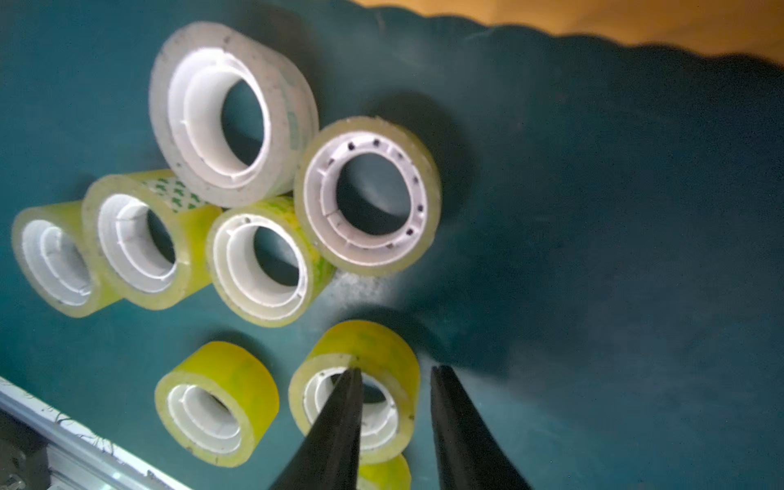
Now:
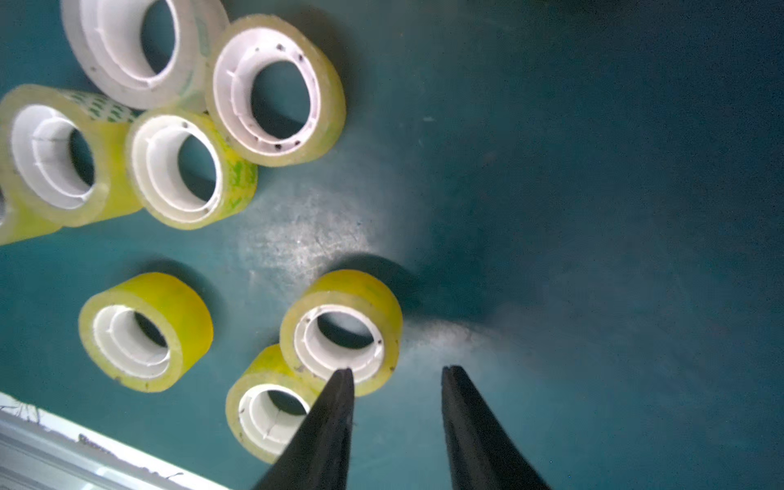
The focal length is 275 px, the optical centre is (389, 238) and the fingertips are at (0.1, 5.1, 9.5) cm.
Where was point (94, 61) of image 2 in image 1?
[180, 157]
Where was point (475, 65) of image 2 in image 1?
[615, 161]
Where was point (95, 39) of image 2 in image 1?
[181, 133]
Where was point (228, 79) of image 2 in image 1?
[318, 178]
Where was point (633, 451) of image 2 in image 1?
out of view
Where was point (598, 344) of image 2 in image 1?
out of view
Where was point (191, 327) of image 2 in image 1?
[261, 406]
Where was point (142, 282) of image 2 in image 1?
[213, 357]
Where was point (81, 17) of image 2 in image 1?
[168, 113]
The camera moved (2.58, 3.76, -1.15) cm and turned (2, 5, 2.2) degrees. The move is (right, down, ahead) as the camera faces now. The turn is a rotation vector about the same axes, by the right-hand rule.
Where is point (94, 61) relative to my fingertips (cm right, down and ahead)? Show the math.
Same point in image 1: (180, 157)
Lens distortion: small
Without the rotation = (180, 157) rotated by (-2, -5, -2.2) degrees = (139, 171)
Shift in y = 171 - 61 = 110 px
Pixels from centre = 171 - 238 = -67 px
Depth = (focal length × move down - pixels from centre × move ahead) / shift = (275 × 3.76 - (-67) × (-1.15)) / 110 = (1034 - 77.05) / 110 = 956.95 / 110 = 8.7 cm
Right of the camera ≈ -9.3 cm
Down from the camera ≈ -5.2 cm
From the fingertips = (right, down, depth) - fingertips = (-9.3, -5.2, 8.7) - (0.1, 5.1, 9.5) = (-9.4, -10.3, -0.8) cm
Between the fingers? no
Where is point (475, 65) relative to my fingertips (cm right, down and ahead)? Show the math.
Same point in image 1: (615, 161)
Lens distortion: small
Without the rotation = (615, 161) rotated by (-2, -5, -2.2) degrees = (573, 168)
Shift in y = 168 - 65 = 103 px
Pixels from centre = 168 - 238 = -70 px
Depth = (focal length × move down - pixels from centre × move ahead) / shift = (275 × 3.76 - (-70) × (-1.15)) / 103 = (1034 - 80.5) / 103 = 953.5 / 103 = 9.3 cm
Right of the camera ≈ 2.9 cm
Down from the camera ≈ -5.4 cm
From the fingertips = (right, down, depth) - fingertips = (2.9, -5.4, 9.3) - (0.1, 5.1, 9.5) = (2.8, -10.5, -0.2) cm
Between the fingers? no
